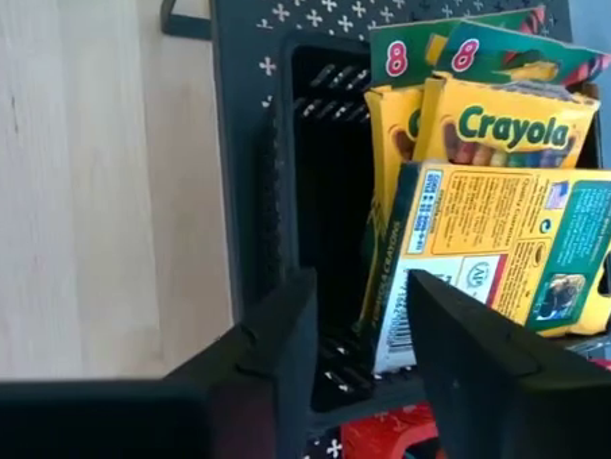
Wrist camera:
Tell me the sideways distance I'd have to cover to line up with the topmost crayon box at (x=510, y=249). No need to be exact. Measured sideways from the fingers, the position of the topmost crayon box at (x=510, y=249) is 51mm right.
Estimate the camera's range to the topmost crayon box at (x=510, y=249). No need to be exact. The topmost crayon box at (x=510, y=249) is at a depth of 146mm.
